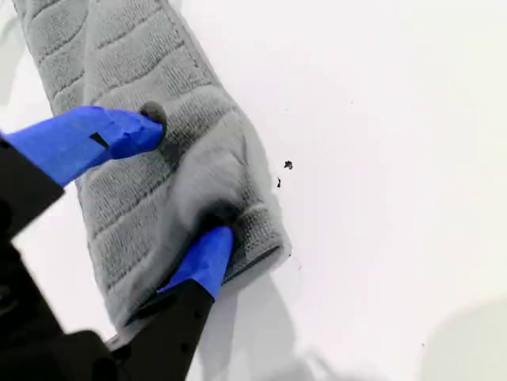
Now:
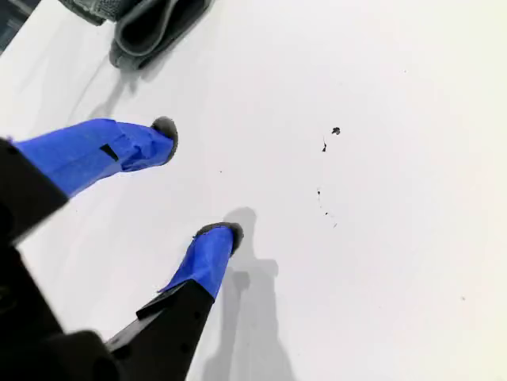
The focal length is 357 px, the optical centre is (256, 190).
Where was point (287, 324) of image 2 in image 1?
out of view
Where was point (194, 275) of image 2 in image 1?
on the gripper
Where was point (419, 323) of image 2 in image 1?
out of view
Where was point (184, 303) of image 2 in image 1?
on the gripper
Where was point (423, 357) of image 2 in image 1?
out of view
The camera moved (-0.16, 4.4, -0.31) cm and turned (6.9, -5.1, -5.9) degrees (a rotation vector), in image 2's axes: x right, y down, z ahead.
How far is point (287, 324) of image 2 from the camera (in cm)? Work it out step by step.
In image 1: out of view, so can't triangulate
Depth: about 12.0 cm
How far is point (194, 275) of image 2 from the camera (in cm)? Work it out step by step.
In image 1: it moves with the camera, so can't triangulate
Depth: about 10.5 cm
